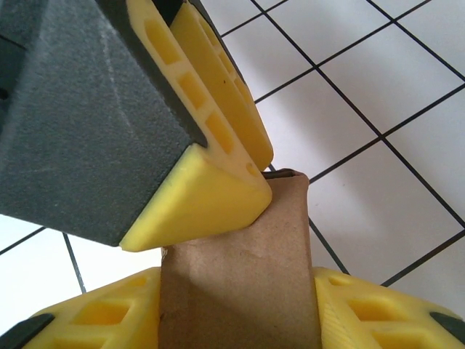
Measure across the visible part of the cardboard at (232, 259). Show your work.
True size ≈ 4.5 cm
Endpoints: (163, 259), (310, 259)
Apparent size = 310 - 163 = 147 px
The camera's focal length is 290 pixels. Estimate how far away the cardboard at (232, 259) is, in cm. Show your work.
Depth = focal length * true size / apparent size = 290 * 4.5 / 147 = 8.9 cm
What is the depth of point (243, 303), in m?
0.081
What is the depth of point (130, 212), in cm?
6.3
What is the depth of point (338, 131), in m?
0.270
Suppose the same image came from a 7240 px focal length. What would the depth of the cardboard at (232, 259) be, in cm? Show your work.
Depth = focal length * true size / apparent size = 7240 * 4.5 / 147 = 221.6 cm
